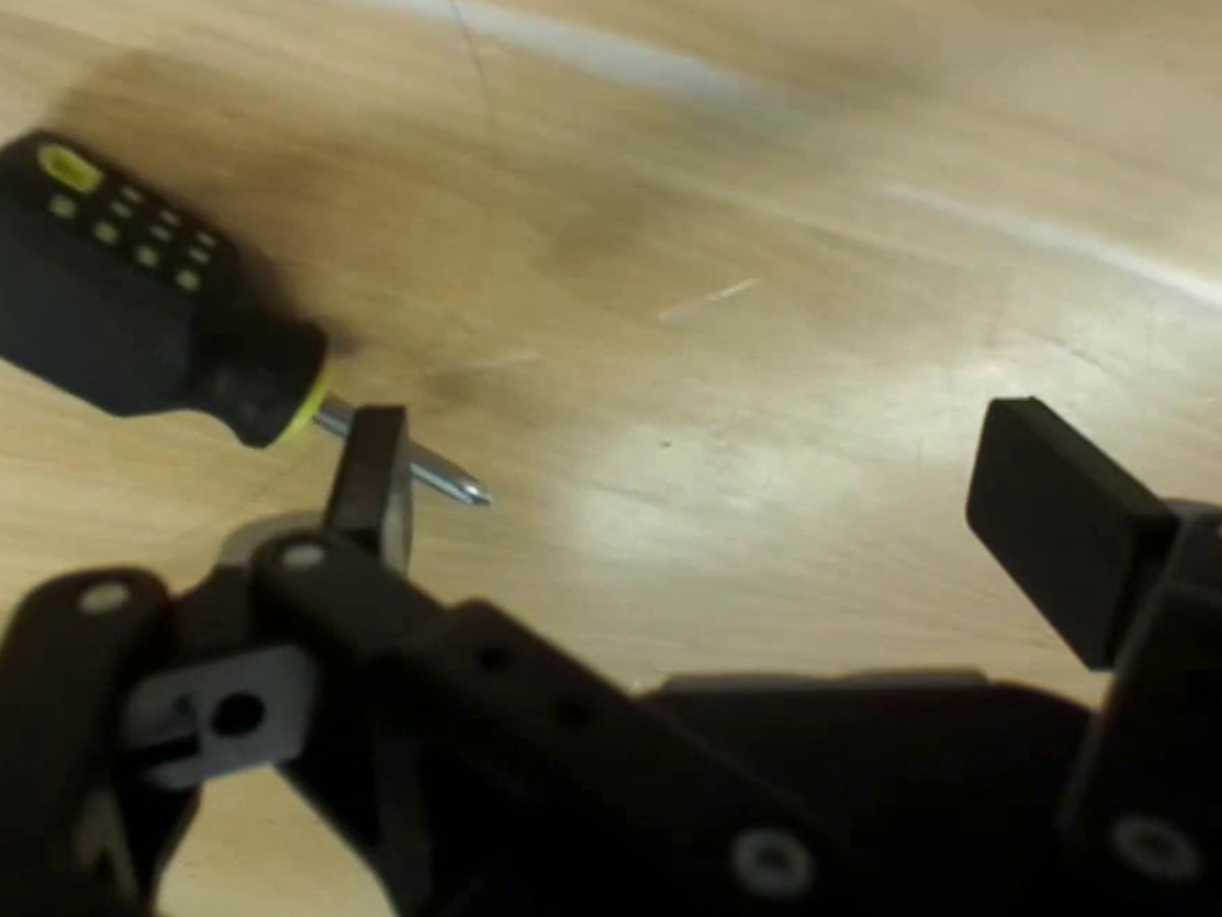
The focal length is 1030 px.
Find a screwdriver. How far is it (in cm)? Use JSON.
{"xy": [90, 286], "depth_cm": 14.7}
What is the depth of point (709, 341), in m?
0.198
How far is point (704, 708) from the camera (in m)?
0.091
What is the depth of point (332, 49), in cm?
16.2
